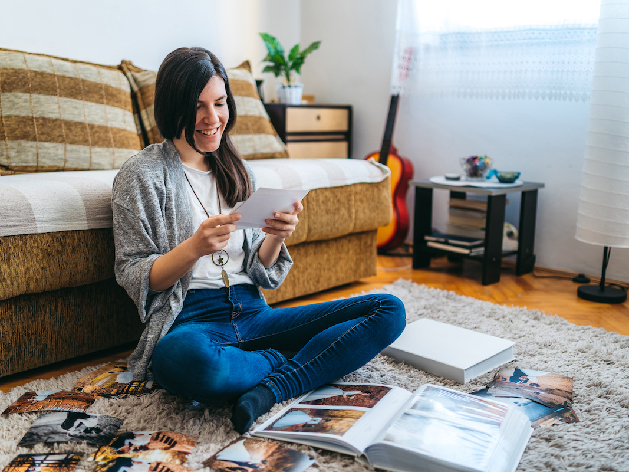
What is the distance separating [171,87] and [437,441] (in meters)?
0.87

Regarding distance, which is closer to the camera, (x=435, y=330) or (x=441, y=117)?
(x=435, y=330)

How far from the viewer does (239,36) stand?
2.84m

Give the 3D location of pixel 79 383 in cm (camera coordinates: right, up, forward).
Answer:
(-55, -35, 127)

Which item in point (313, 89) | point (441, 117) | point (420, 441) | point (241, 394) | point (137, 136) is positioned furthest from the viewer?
point (313, 89)

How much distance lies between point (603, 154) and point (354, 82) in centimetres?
156

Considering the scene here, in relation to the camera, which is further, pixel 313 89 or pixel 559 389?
pixel 313 89

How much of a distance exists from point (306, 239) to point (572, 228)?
4.16ft

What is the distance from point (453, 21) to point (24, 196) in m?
2.09

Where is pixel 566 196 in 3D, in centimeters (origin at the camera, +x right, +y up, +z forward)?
(111, 17, 235)

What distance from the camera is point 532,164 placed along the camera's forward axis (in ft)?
8.03

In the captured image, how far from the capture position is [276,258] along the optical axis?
1.34 metres

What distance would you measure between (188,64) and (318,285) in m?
1.08

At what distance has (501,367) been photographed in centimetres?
137

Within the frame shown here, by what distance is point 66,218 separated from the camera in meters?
1.29

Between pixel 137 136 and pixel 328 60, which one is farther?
pixel 328 60

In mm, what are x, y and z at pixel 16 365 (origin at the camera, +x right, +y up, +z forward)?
(-727, -316, 1318)

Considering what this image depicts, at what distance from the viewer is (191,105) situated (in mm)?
1145

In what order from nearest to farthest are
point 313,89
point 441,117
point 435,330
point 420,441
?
1. point 420,441
2. point 435,330
3. point 441,117
4. point 313,89

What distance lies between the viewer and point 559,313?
1853mm

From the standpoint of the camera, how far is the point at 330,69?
3.21 m

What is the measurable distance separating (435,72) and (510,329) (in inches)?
59.3

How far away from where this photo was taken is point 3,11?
1995mm
